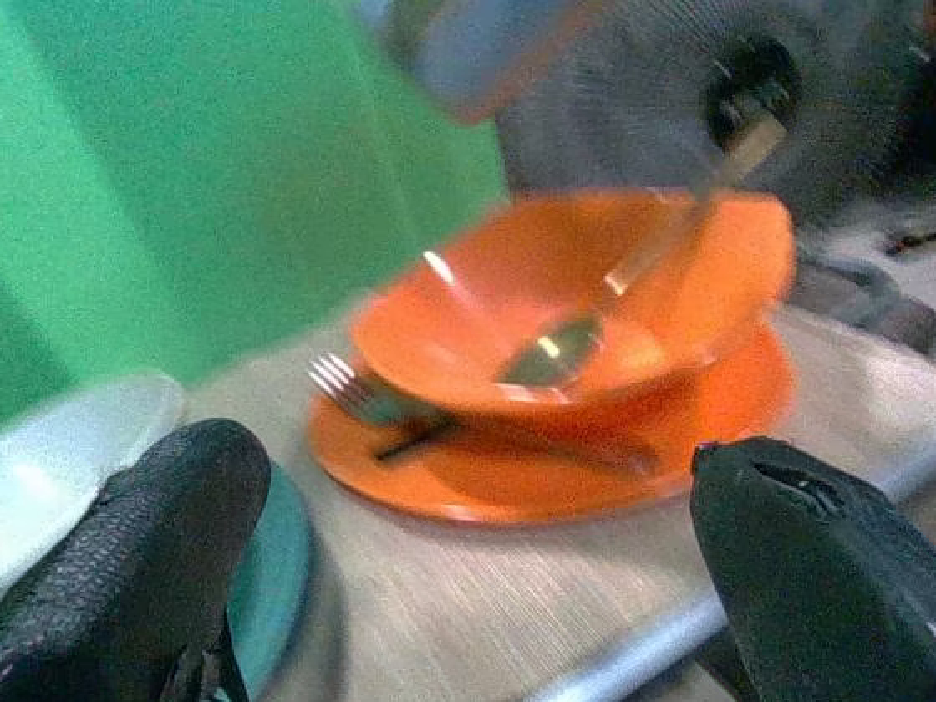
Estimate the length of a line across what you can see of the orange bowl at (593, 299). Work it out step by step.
Real size ~ 17.7 cm
Edge pixels: (355, 320), (788, 283)
Size in pixels = sqrt((788 - 355)**2 + (320 - 283)**2) = 435 px
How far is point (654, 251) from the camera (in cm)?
31.6
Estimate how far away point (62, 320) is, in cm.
39.9
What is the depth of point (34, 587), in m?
0.06
